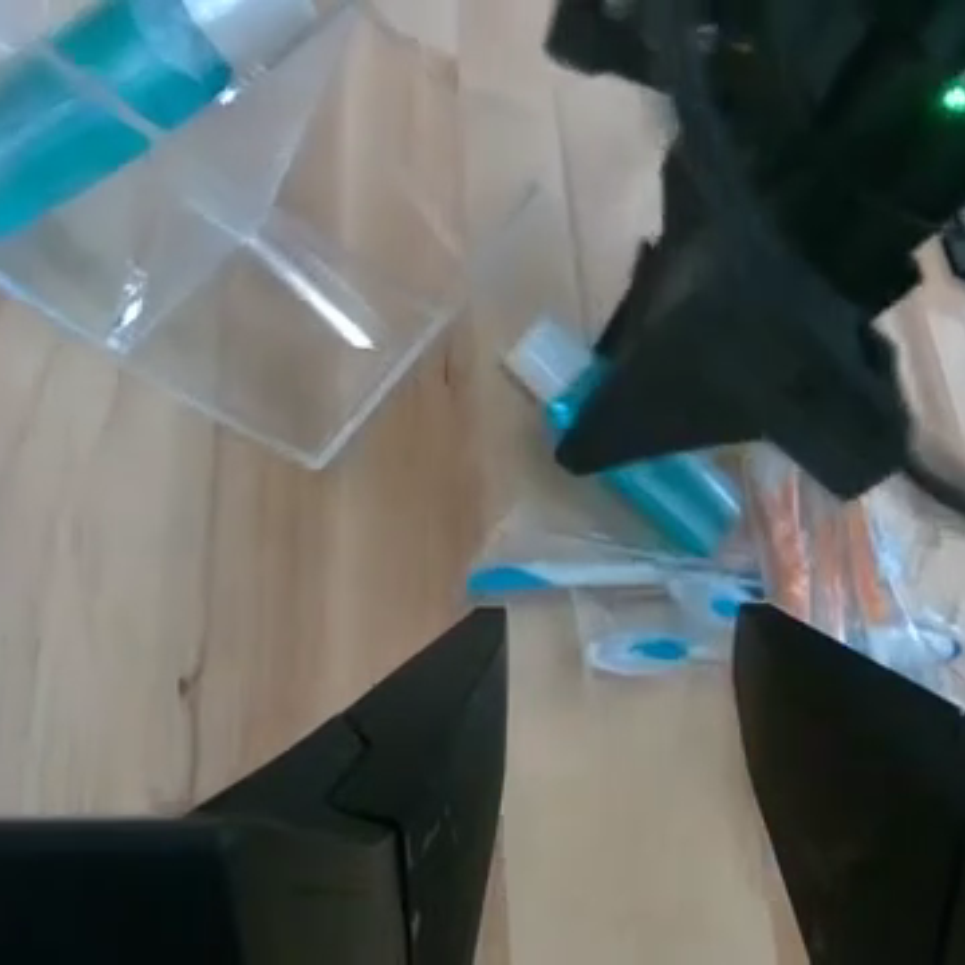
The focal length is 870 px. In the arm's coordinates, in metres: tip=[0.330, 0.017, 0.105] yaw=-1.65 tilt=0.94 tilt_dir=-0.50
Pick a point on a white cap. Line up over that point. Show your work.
White cap: pixel (550, 357)
Going straight down, the gripper lands at: (345, 784)
Error right in the image: about 0.053 m
Error up in the image: about 0.140 m
Image right, in the arm's axes = (cos(yaw), sin(yaw)) = (cos(-1.65), sin(-1.65)) = (-0.079, -0.997)
Image up, in the arm's axes = (-sin(yaw), cos(yaw)) = (0.997, -0.079)
Move = error right * image right + error up * image up = 0.053 * (-0.079, -0.997) + 0.140 * (0.997, -0.079) = (0.135, -0.064) m
Target = tip + move = (0.330, 0.017) + (0.135, -0.064) = (0.465, -0.047) m
Distance to move = sqrt(0.135^2 + (-0.064)^2) = 0.149 m
Lined up before the move (within 0.02 m)? 0.149 >= 0.02, so no
